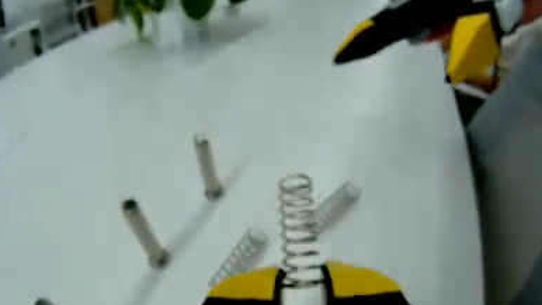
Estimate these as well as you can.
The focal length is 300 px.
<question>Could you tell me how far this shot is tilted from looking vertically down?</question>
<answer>Approx. 52 degrees</answer>
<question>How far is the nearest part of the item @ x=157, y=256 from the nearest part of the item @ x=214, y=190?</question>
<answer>Approx. 2.5 inches</answer>
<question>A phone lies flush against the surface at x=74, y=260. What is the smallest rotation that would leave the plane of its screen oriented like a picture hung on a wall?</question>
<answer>Approx. 90 degrees</answer>
